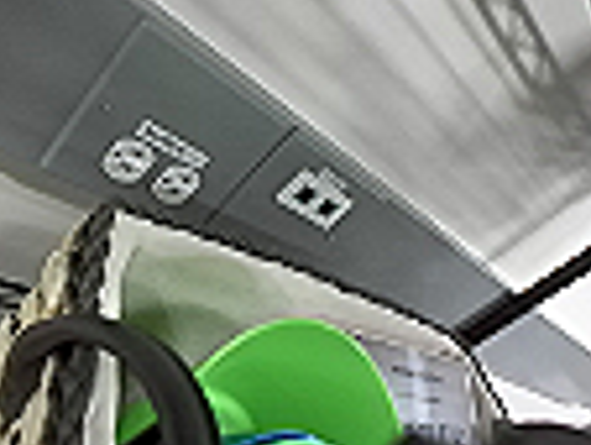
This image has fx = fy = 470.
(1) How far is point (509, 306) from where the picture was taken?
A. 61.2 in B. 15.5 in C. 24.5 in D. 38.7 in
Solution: C
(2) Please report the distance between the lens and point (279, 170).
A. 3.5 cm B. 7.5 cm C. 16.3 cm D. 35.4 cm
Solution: D
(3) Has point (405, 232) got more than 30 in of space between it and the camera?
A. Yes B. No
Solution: B
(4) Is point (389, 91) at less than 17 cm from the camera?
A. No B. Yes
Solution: A
